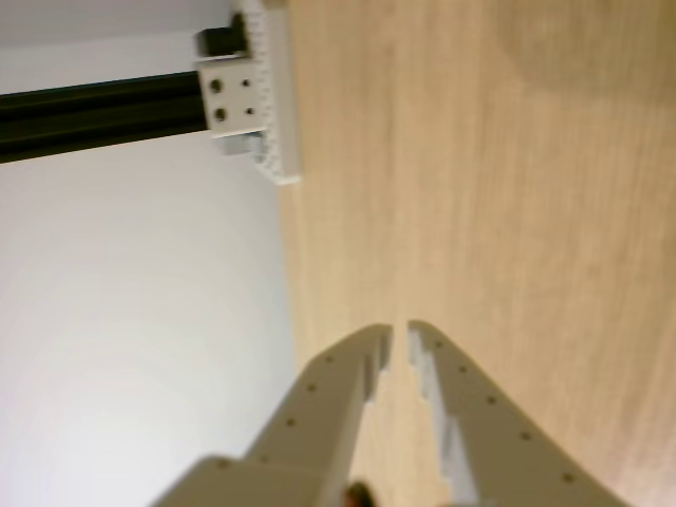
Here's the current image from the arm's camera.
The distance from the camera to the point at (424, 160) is 235 millimeters.
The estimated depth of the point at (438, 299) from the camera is 253 millimeters.
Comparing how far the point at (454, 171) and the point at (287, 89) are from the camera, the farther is the point at (287, 89).
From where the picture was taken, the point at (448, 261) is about 237 millimeters away.
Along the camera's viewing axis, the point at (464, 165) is 209 millimeters out.
